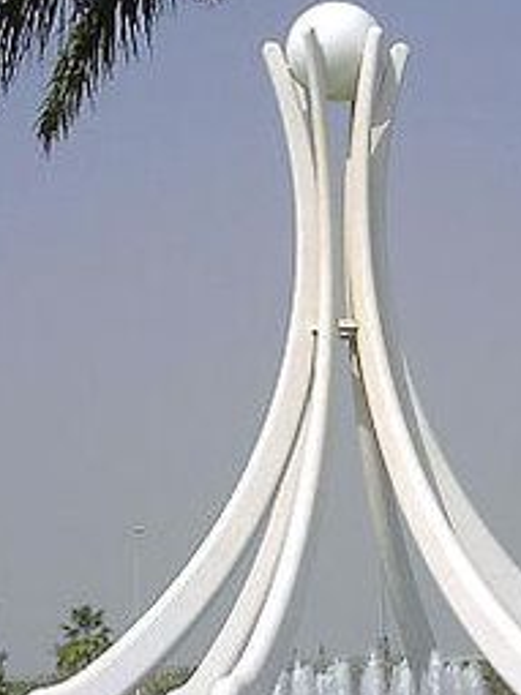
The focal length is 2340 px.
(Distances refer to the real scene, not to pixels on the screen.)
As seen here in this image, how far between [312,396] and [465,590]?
18.1ft

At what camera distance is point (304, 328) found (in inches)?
1852

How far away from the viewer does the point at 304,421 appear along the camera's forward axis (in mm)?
47903

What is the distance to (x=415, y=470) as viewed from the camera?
4683 centimetres

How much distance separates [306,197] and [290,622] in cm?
845

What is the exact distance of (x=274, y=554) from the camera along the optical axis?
47.7m

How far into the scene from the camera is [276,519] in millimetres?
47807

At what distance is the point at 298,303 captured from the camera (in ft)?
154

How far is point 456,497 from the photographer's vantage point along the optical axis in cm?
4793

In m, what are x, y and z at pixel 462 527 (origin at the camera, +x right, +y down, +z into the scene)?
(4.12, 3.68, 47.52)

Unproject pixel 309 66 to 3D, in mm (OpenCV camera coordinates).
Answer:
(972, -5552, 46189)

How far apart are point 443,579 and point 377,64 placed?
10.3 m

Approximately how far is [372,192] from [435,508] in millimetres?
6408

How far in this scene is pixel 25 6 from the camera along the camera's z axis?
11063 millimetres

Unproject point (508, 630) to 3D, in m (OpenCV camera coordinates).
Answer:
(4.69, 5.36, 43.95)

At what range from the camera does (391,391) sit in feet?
155

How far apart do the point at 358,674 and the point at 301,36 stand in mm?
18076
